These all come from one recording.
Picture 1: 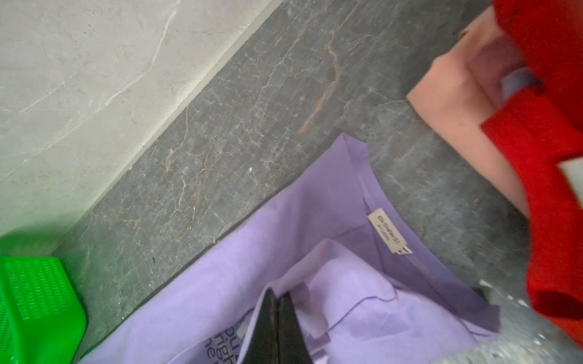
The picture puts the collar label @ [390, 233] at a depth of 0.20 metres.
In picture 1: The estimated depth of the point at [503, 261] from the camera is 0.17 metres.
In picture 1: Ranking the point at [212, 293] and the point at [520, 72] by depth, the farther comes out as the point at [212, 293].
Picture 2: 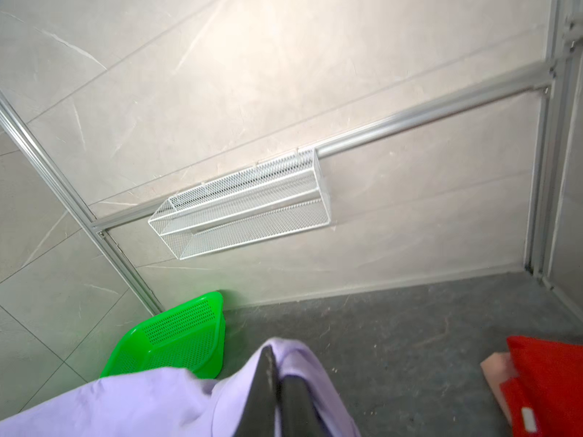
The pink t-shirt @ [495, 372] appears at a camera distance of 0.45 metres.
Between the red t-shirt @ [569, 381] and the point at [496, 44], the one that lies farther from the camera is the point at [496, 44].
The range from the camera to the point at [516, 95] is 0.48 metres.
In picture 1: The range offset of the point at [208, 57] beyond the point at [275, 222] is 0.08 metres.
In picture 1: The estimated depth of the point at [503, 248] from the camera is 0.17 metres.
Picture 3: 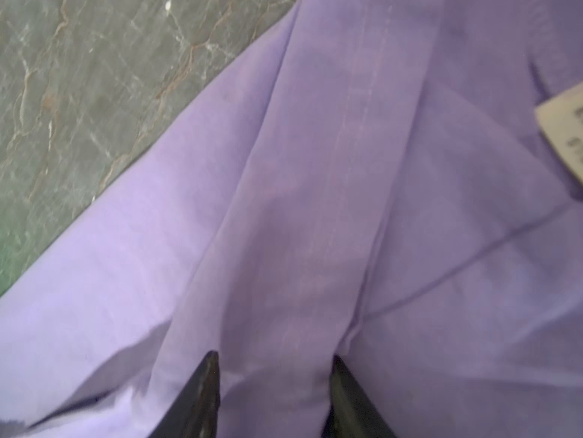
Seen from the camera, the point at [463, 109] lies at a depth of 0.09 metres.
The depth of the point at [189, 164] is 0.12 metres.
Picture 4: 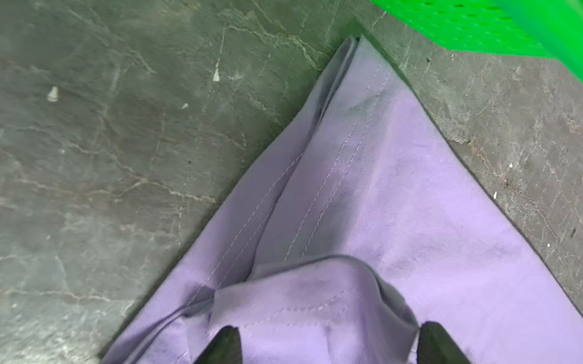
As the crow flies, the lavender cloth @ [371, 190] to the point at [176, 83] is 0.10 metres.
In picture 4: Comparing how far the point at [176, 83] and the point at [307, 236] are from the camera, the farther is the point at [307, 236].
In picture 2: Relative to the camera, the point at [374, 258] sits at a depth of 0.71 metres.
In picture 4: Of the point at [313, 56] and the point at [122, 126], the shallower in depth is the point at [122, 126].
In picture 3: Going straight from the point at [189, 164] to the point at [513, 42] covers 0.13 metres.
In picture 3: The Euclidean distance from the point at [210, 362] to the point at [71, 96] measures 0.17 metres.
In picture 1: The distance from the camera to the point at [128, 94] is 0.32 metres.
